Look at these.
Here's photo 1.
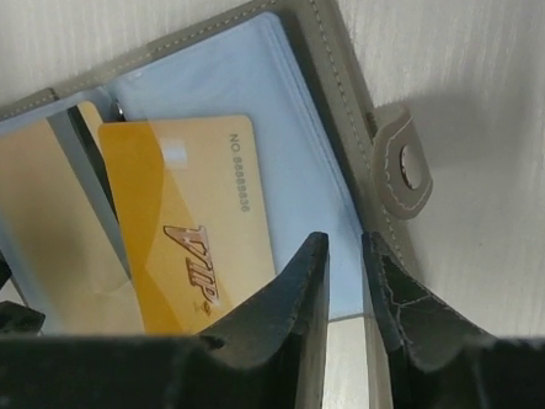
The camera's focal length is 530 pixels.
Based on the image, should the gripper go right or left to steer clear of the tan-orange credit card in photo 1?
Right
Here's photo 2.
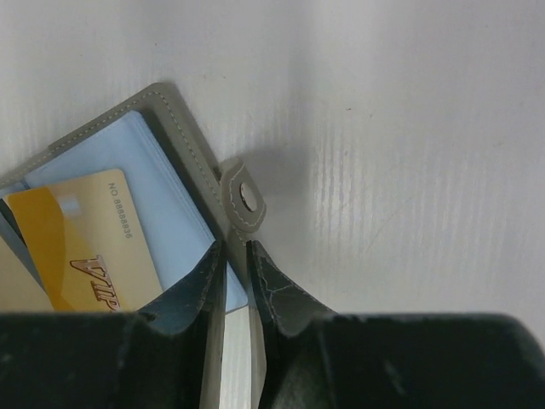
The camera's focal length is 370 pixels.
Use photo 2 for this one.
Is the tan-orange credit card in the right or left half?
Left
